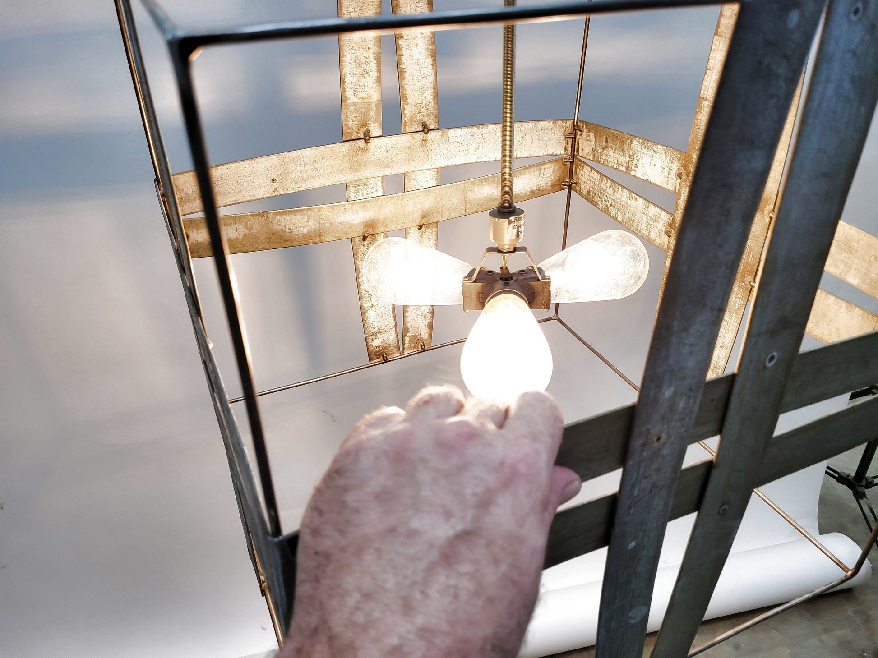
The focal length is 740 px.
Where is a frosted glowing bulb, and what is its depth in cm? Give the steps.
Pixel: (598, 269)
Edges: (552, 280), (648, 256)
Size in pixels = √((648 - 552)² + (280 - 256)²) = 99 px
Physical size ≈ 9.0 cm
Distance = focal length · physical size / size in pixels = 740 · 9.0 / 99 = 67.3 cm
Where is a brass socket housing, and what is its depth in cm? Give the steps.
Pixel: (507, 282)
Edges: (464, 288), (551, 286)
Size in pixels = √((551 - 464)² + (288 - 286)²) = 87 px
Physical size ≈ 7.7 cm
Distance = focal length · physical size / size in pixels = 740 · 7.7 / 87 = 65.5 cm
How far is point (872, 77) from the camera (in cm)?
38.8
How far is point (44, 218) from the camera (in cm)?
88.9
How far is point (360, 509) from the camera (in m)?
0.387
